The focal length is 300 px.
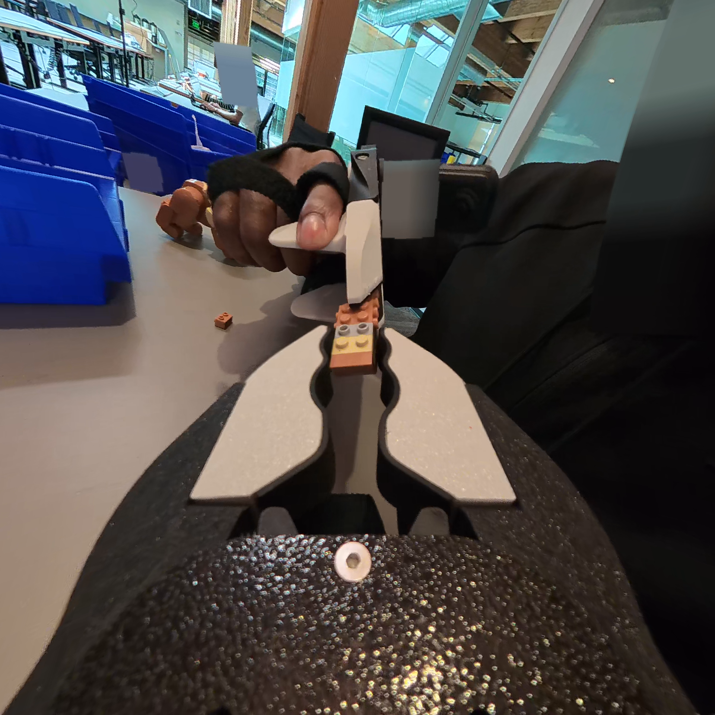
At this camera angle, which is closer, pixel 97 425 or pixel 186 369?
pixel 97 425

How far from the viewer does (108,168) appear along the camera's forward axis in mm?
344

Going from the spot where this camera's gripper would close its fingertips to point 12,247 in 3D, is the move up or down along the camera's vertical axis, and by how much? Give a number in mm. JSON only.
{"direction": "up", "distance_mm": 63}

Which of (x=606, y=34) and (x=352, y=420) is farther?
(x=606, y=34)

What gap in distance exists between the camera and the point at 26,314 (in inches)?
8.90

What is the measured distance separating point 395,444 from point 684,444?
0.746ft

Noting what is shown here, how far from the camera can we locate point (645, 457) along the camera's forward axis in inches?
7.77

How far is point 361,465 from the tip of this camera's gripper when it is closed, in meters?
0.123

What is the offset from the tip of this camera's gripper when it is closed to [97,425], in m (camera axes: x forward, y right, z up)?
(0.039, -0.157, -0.053)

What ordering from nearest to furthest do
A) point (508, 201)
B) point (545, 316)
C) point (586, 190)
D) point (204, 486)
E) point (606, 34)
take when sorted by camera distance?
point (204, 486) → point (545, 316) → point (586, 190) → point (508, 201) → point (606, 34)

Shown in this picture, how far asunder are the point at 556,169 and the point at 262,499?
440mm

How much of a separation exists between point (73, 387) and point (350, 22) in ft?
5.771

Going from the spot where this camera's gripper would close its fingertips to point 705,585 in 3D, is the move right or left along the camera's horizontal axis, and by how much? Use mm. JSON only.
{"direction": "right", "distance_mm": 197}

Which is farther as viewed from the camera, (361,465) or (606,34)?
(606,34)

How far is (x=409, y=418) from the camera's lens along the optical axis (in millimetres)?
81

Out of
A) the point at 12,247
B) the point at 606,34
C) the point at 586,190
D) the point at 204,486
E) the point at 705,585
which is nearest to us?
the point at 204,486

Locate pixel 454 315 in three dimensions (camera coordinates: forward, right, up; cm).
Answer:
(34.7, 11.3, 4.9)

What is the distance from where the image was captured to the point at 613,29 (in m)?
1.548

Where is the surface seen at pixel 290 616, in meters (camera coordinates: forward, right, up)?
(0.043, -0.010, -0.037)

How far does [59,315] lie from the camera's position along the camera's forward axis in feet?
0.774

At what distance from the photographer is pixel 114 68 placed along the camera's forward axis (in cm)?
434.1

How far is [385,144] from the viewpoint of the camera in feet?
2.639

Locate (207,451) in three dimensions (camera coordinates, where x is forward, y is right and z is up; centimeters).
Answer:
(7.1, -3.6, -2.2)

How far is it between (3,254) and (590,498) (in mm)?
439

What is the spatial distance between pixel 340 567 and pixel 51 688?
4.0cm

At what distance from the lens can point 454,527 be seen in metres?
0.064

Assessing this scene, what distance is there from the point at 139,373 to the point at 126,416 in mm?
40
